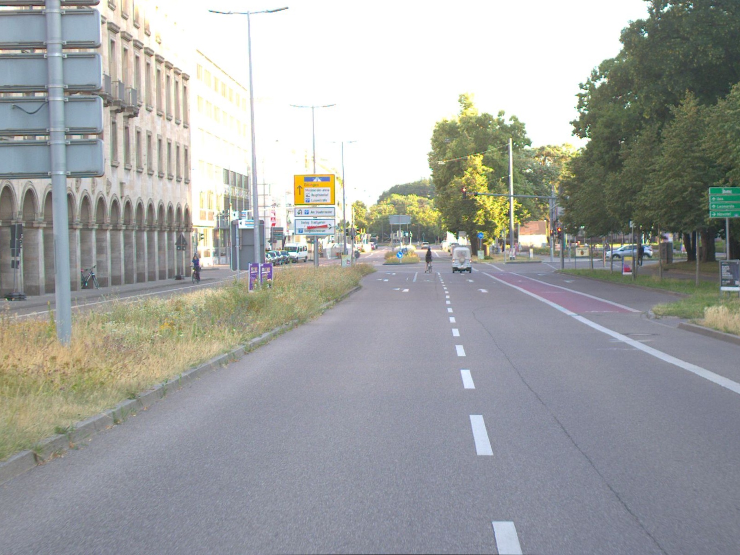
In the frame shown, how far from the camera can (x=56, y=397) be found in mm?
15089

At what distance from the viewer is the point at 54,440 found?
11.8 metres

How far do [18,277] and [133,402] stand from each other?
51.0 meters

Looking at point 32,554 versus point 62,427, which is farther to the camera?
point 62,427

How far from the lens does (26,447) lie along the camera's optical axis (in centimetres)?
1110

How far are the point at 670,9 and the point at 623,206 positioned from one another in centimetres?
1010

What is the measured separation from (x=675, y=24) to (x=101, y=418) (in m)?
65.0

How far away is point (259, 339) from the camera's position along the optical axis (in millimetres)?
24709

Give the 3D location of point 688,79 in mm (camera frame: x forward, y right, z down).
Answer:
(72246, 14579, -9004)

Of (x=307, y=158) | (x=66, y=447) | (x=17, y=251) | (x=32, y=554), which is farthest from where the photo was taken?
(x=307, y=158)

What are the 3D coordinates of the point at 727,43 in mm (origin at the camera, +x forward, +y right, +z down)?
(71041, 16072, -10476)

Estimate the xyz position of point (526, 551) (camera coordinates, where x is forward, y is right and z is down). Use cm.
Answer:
(829, 82, 142)

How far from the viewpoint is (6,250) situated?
60.7 m

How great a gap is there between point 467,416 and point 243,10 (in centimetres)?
3205

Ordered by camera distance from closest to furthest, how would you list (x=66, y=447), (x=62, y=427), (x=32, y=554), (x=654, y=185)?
(x=32, y=554), (x=66, y=447), (x=62, y=427), (x=654, y=185)

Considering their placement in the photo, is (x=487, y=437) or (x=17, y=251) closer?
(x=487, y=437)

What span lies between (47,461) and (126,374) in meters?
4.70

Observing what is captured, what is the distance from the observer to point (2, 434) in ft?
36.6

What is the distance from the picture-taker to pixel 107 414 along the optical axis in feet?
45.0

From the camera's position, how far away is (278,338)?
26708 mm

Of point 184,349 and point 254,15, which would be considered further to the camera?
point 254,15

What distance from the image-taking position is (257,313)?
2776 centimetres

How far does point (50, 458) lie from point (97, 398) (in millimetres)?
3802
